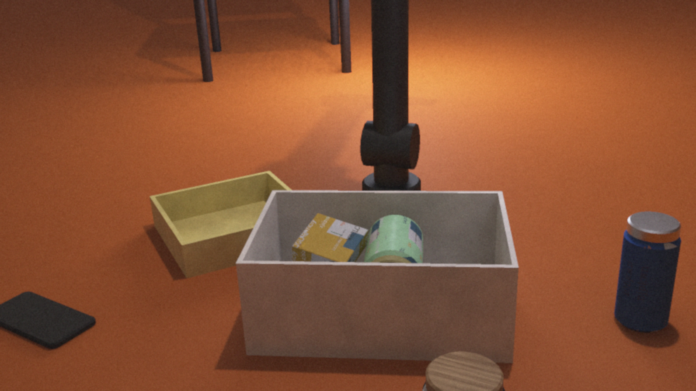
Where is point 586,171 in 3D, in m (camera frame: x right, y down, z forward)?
(0.425, -0.044, 1.311)

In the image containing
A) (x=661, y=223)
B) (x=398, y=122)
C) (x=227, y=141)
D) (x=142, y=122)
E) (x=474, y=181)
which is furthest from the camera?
(x=142, y=122)

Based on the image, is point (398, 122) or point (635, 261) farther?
point (398, 122)

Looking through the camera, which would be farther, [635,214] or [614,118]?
[614,118]

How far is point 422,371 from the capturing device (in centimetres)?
80.4

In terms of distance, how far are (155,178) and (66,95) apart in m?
0.719

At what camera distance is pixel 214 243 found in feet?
3.328

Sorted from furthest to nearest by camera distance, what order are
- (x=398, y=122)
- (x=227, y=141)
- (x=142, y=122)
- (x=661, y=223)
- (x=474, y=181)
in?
1. (x=142, y=122)
2. (x=227, y=141)
3. (x=474, y=181)
4. (x=398, y=122)
5. (x=661, y=223)

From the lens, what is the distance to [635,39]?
7.458ft

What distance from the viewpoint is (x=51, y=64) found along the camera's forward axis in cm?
227.5

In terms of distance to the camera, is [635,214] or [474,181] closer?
[635,214]

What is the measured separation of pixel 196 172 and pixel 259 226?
53.7 cm

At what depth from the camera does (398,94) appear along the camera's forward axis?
1.137 meters

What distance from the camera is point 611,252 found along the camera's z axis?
1.033 m

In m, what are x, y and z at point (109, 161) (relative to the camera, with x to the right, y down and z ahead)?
(-0.470, -0.067, 1.455)

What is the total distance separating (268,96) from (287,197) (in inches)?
35.91

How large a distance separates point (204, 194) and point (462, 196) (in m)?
0.448

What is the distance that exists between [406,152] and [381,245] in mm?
322

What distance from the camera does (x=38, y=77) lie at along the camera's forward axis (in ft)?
6.996

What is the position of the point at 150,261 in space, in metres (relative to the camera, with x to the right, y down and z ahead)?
(-0.286, 0.095, 1.065)

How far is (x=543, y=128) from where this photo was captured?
153.4 cm

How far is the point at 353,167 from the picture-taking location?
1.374 metres

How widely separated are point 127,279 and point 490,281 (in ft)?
1.697
